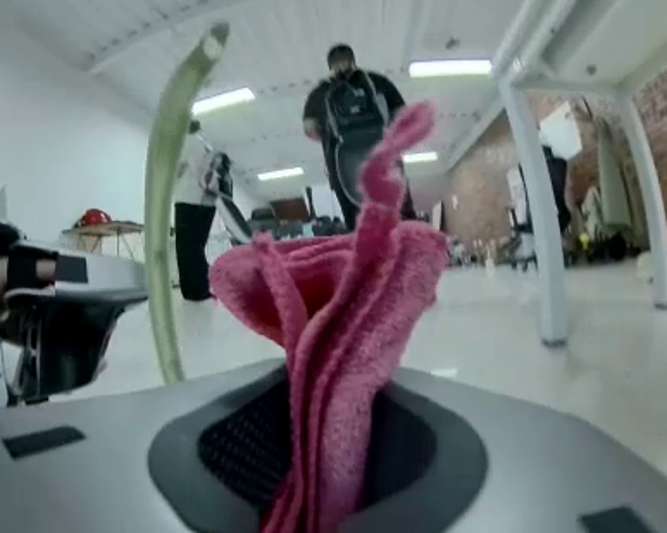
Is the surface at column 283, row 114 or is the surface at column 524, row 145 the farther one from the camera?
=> The surface at column 283, row 114
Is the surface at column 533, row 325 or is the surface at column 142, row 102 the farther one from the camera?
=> The surface at column 142, row 102
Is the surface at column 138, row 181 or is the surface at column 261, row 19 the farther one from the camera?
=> The surface at column 138, row 181
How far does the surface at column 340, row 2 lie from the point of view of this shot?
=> About 1.85 m
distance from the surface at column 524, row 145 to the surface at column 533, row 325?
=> About 0.55 m
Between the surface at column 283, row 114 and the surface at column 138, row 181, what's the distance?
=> About 2.58 m
